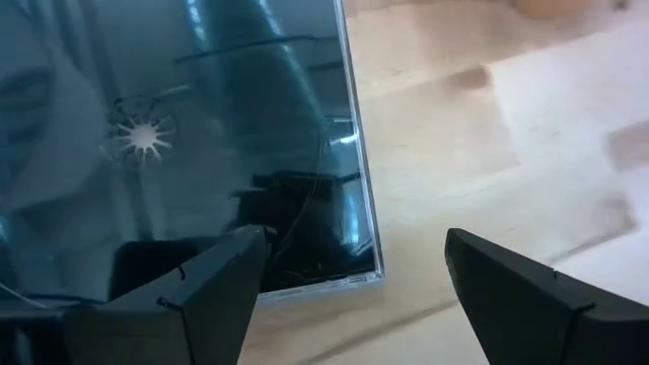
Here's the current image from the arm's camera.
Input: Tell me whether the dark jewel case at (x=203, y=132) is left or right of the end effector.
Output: Left
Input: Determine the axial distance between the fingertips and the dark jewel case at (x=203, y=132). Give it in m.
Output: 0.020 m
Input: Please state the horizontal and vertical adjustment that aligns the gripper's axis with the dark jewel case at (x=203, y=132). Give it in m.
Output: 0.054 m to the left / 0.033 m up
